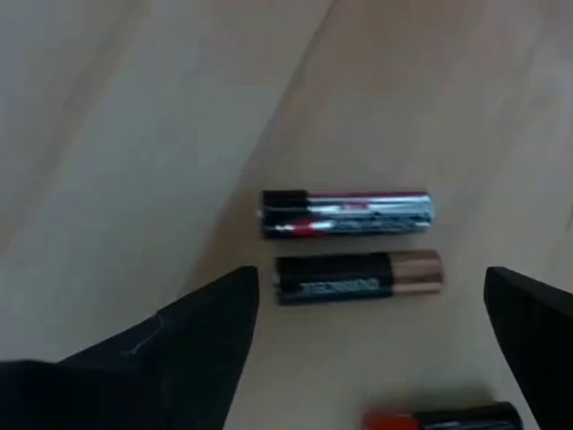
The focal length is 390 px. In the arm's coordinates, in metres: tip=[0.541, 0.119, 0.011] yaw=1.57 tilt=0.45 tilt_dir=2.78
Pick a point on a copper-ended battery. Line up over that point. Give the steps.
Copper-ended battery: at (359, 277)
Where the gripper would land: (369, 283)
Offset right in the picture: about -0.003 m
Offset up in the picture: about 0.002 m
Picture right, in the arm's axes = (cos(yaw), sin(yaw)) = (cos(1.57), sin(1.57)) = (0.001, 1.000)
Picture up, in the arm's axes = (-sin(yaw), cos(yaw)) = (-1.000, 0.001)
Move = offset right * picture right + offset up * picture up = -0.003 * (0.001, 1.000) + 0.002 * (-1.000, 0.001) = (-0.002, -0.003) m
Goal = tip + move = (0.541, 0.119) + (-0.002, -0.003) = (0.539, 0.116) m
Length of the move = sqrt((-0.002)^2 + (-0.003)^2) = 0.004 m
Lined up before moving (within 0.02 m)? 0.004 < 0.02, so yes
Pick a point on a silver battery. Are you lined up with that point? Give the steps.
Silver battery: at (347, 213)
Where the gripper would land: (369, 283)
Offset right in the picture: about -0.007 m
Offset up in the picture: about 0.020 m
Picture right, in the arm's axes = (cos(yaw), sin(yaw)) = (cos(1.57), sin(1.57)) = (0.001, 1.000)
Picture up, in the arm's axes = (-sin(yaw), cos(yaw)) = (-1.000, 0.001)
Move = offset right * picture right + offset up * picture up = -0.007 * (0.001, 1.000) + 0.020 * (-1.000, 0.001) = (-0.020, -0.007) m
Goal = tip + move = (0.541, 0.119) + (-0.020, -0.007) = (0.521, 0.112) m
Length of the move = sqrt((-0.020)^2 + (-0.007)^2) = 0.021 m
Lined up (within 0.02 m)? 0.021 >= 0.02, so no
